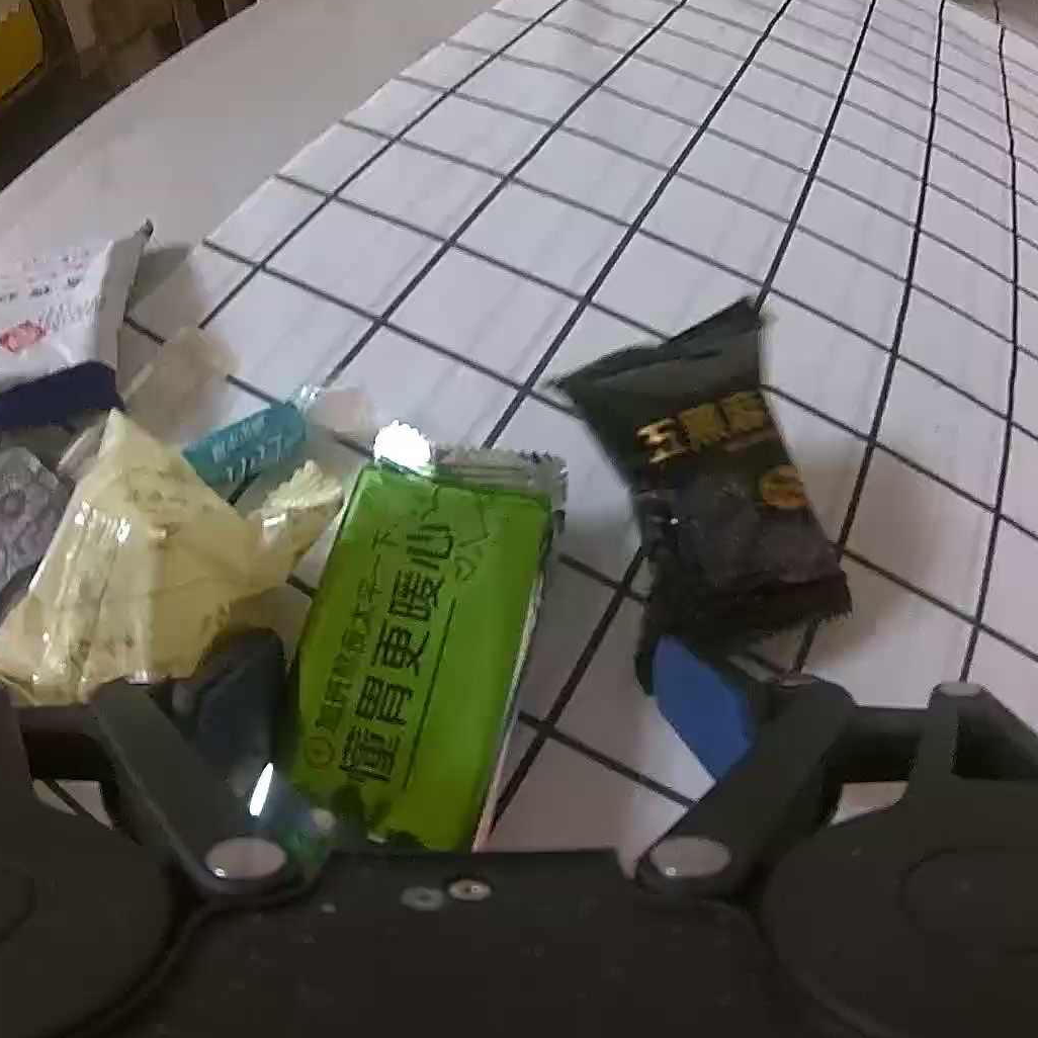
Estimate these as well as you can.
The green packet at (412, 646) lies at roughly 15 centimetres from the camera.
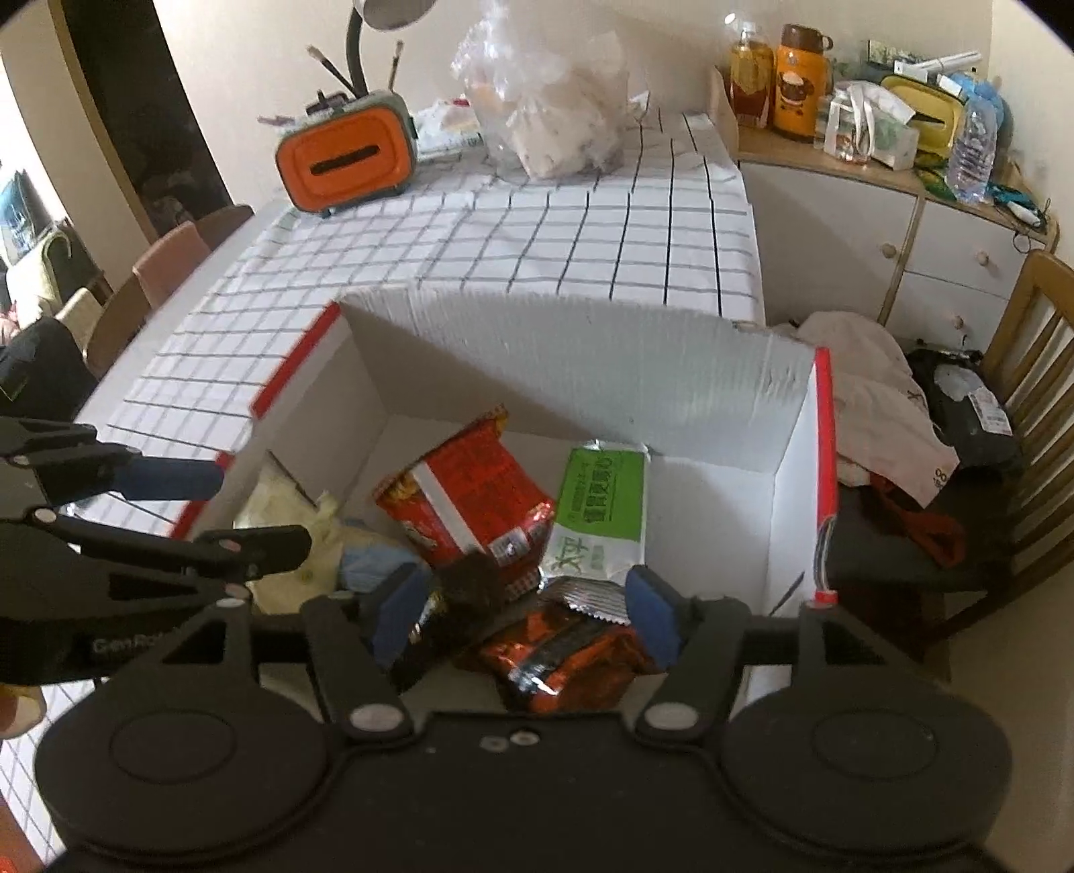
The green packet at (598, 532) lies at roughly 23 centimetres from the camera.
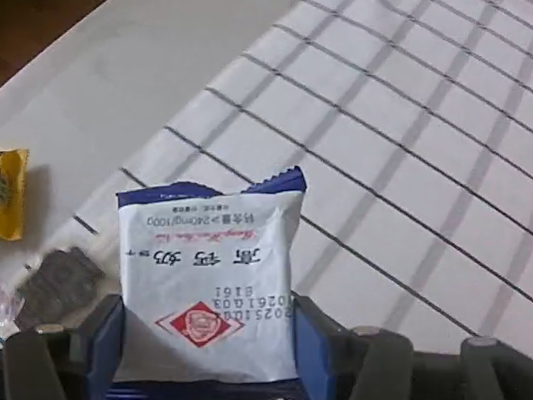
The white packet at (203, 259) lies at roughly 14 centimetres from the camera.
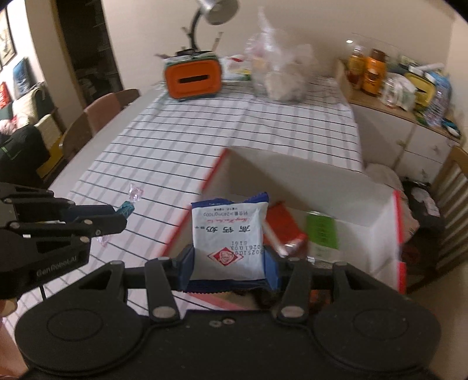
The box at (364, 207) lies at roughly 31 centimetres from the camera.
